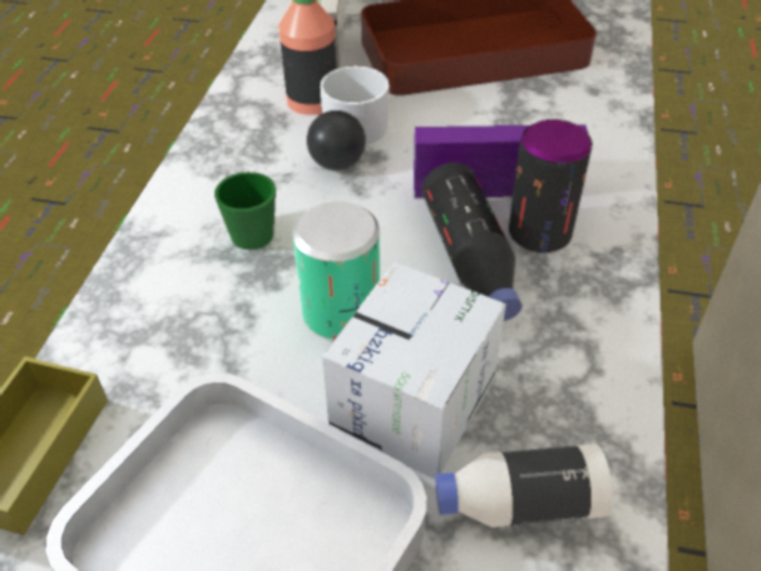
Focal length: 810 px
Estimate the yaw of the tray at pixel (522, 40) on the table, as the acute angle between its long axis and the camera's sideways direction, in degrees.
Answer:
14 deg
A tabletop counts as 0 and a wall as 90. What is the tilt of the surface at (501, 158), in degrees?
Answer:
90 deg
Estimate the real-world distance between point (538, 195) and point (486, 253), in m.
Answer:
0.080 m
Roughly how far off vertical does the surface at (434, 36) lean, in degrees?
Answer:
90 deg
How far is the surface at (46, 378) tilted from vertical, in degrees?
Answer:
1 deg
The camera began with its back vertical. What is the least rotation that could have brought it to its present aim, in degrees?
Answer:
46 deg
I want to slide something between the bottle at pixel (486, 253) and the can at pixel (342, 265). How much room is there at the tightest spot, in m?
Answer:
0.075 m
